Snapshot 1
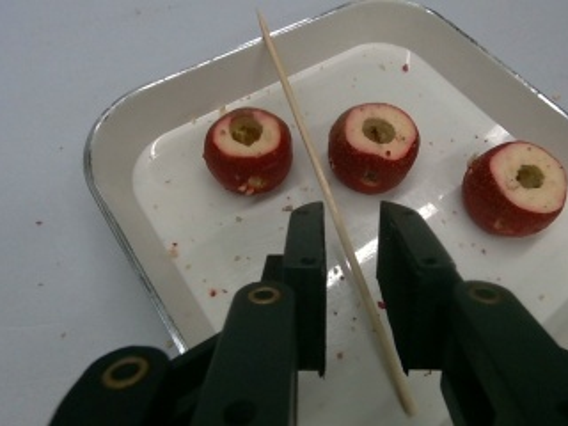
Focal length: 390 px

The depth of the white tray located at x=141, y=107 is 136 mm.
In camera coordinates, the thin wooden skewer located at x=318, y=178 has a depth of 136 mm.
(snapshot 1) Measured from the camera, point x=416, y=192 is 135 mm away.
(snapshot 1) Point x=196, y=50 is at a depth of 172 mm.
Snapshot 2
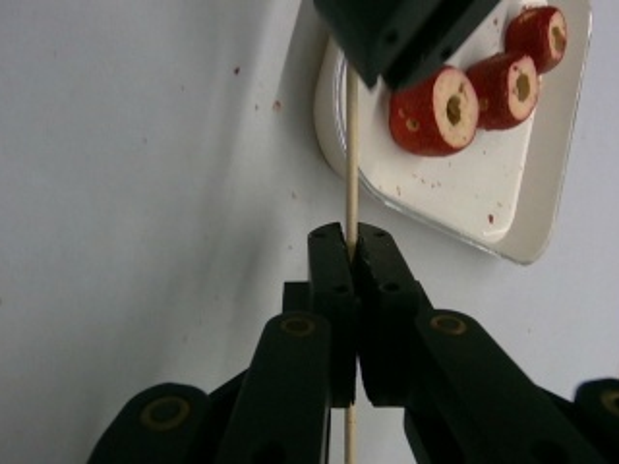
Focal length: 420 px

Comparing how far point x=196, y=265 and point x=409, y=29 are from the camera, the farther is point x=196, y=265.
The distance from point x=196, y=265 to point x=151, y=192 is 22 mm.
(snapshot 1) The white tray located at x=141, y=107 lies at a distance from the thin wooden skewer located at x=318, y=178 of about 66 mm.
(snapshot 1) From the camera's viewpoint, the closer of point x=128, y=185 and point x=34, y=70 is point x=128, y=185.
